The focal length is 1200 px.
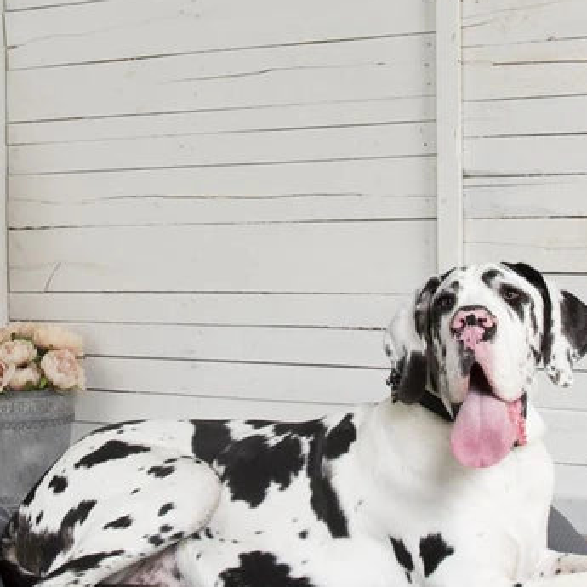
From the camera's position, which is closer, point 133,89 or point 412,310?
point 412,310

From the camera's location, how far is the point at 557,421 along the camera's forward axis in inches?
136

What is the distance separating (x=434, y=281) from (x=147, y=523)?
721mm

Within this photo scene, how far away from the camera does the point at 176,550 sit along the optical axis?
8.03 feet

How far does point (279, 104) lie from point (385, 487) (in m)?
1.90

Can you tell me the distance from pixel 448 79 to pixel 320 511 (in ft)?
5.49

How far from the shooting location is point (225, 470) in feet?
8.15

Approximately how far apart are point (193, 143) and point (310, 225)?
52 centimetres

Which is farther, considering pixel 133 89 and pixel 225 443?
pixel 133 89

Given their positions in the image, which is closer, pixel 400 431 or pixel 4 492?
pixel 400 431

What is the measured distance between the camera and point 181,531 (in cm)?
234

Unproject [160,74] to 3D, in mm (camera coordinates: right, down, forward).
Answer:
(-455, -753, 4092)

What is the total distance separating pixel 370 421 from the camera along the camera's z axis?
7.81 ft

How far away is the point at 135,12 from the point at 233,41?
1.37 feet

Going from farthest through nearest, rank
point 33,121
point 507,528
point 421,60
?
point 33,121, point 421,60, point 507,528

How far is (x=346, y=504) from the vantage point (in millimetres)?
2311

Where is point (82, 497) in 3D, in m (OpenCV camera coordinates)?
(-0.42, 0.41, 2.42)

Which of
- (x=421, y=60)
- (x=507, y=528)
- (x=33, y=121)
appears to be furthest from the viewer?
(x=33, y=121)

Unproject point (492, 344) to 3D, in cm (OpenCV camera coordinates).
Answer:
(35, 9, 208)

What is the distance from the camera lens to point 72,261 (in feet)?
14.1

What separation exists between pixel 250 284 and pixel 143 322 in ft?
1.49

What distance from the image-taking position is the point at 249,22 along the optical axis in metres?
3.92

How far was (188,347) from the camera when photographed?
4.08 m
